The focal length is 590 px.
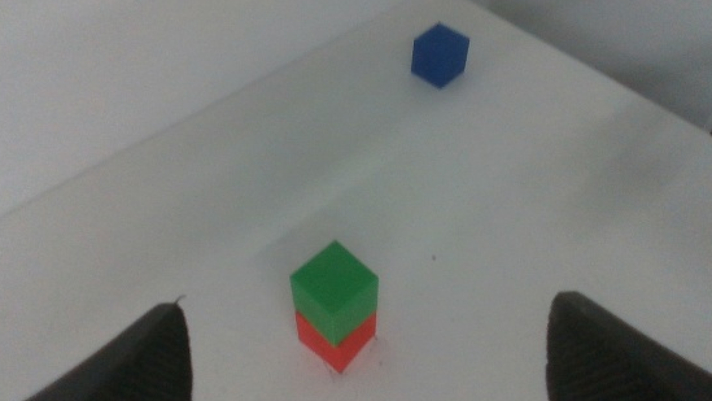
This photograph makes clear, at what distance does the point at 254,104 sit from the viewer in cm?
76.1

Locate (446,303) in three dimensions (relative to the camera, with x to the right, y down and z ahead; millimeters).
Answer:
(87, 99, 568)

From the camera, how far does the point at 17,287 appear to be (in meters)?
0.582

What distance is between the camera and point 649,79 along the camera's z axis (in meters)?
0.879

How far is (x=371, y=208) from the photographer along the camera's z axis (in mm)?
646

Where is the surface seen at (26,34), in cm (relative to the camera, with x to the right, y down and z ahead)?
(-30.6, -15.4, 54.2)

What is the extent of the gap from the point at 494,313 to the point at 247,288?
0.791ft

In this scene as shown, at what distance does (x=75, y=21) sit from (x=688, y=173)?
66.9 cm

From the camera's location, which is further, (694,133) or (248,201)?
(694,133)

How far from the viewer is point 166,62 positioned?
0.671 metres

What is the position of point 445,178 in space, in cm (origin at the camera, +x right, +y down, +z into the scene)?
(10.2, -2.5, 66.9)

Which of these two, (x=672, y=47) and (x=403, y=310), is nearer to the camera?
(x=403, y=310)

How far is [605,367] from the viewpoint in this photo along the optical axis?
9.6 cm

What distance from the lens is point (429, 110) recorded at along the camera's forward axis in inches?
29.17

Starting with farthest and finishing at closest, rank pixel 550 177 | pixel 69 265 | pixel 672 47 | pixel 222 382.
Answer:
pixel 672 47
pixel 550 177
pixel 69 265
pixel 222 382

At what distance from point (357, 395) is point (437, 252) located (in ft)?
0.556

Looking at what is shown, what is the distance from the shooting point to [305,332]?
20.35 inches

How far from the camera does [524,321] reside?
55.5 cm

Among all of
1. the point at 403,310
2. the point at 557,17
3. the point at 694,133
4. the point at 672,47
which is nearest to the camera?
the point at 403,310

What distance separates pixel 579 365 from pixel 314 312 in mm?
374

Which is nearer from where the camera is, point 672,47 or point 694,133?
point 694,133

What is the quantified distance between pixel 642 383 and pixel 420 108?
67.5cm

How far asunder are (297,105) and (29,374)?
422 millimetres
